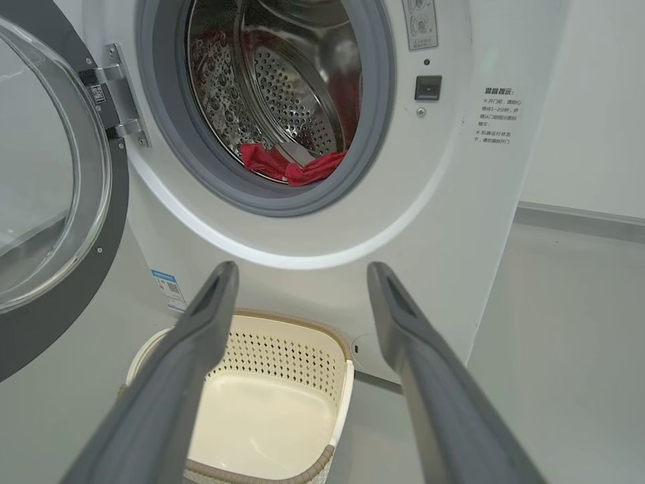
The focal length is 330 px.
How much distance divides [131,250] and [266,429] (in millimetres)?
727

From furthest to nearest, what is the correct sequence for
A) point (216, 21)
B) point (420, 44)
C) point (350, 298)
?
1. point (216, 21)
2. point (350, 298)
3. point (420, 44)

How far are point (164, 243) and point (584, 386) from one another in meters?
0.743

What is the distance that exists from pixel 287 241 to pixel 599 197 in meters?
0.811

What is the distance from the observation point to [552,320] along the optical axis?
0.670m

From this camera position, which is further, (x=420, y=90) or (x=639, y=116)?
(x=639, y=116)

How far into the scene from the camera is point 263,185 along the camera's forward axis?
50.0cm

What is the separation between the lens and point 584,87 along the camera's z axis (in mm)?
741

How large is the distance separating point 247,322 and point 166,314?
0.304 metres

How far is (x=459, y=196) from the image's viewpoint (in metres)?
0.343

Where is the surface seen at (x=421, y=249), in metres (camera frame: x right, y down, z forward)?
(0.112, 0.008, 0.387)

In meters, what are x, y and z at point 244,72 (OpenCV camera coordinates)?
(-0.176, -0.381, 0.745)

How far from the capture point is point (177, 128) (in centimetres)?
45.4

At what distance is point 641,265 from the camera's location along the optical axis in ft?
2.621

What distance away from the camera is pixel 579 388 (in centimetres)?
53.9

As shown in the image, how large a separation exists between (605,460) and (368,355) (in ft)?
1.142

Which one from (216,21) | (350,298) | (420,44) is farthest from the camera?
(216,21)

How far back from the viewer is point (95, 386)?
0.550 metres

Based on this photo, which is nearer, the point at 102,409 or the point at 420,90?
the point at 420,90

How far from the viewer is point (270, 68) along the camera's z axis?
29.27 inches

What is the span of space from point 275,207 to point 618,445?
590 millimetres

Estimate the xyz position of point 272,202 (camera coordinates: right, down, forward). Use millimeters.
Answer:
(-69, -54, 444)

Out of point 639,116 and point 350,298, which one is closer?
point 350,298
